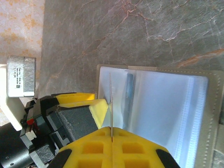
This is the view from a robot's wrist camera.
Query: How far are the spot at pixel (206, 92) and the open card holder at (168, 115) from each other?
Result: Looks like 4 cm.
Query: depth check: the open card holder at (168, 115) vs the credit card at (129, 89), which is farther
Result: Farther: the credit card
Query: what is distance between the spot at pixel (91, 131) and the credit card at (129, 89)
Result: I'd say 7 cm.
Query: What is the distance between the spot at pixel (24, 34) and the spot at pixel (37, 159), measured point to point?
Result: I get 57 cm.
